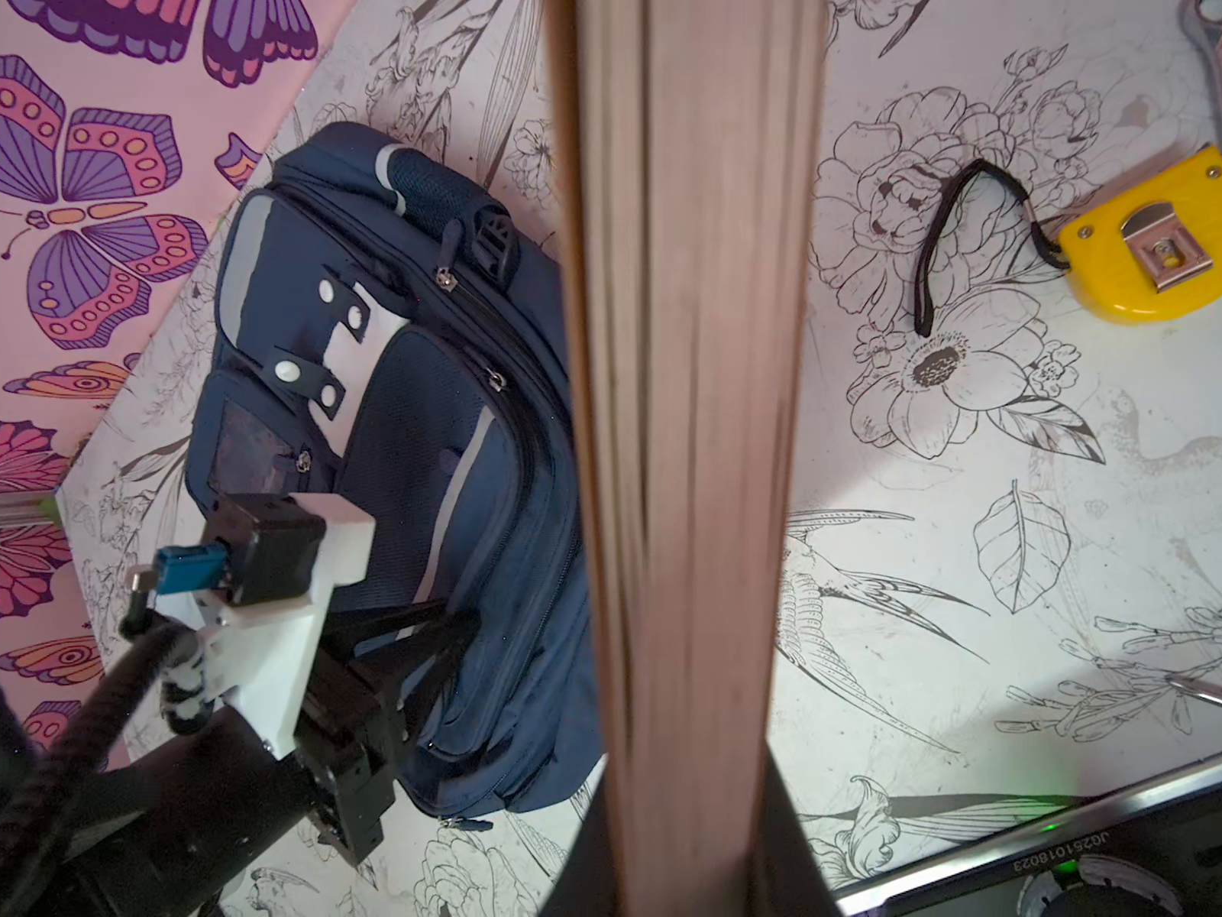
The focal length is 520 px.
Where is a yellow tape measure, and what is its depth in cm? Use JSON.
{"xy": [1164, 246], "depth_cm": 20.9}
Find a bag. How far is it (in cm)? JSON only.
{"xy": [389, 387], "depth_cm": 31.9}
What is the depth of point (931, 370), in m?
0.265
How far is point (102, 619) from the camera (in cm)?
63.8
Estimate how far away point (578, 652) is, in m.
0.292
